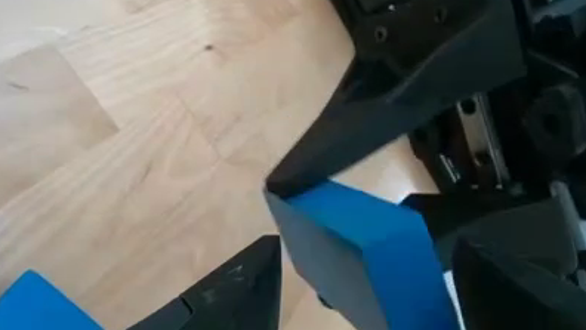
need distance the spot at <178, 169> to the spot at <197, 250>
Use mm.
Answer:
Measured in 3D, the distance from the spot at <178, 169> to the spot at <197, 250> is 43 mm.
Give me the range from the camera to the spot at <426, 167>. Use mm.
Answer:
The distance between the lens and the spot at <426, 167> is 486 mm.
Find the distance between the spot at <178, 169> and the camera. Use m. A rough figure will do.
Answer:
From the viewpoint of this photo, the spot at <178, 169> is 0.25 m away.
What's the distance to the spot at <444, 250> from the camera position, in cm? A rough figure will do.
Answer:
The camera sees the spot at <444, 250> at a depth of 13 cm.
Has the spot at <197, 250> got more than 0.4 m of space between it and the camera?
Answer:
no
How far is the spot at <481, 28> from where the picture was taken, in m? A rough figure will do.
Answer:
The spot at <481, 28> is at a depth of 0.13 m.
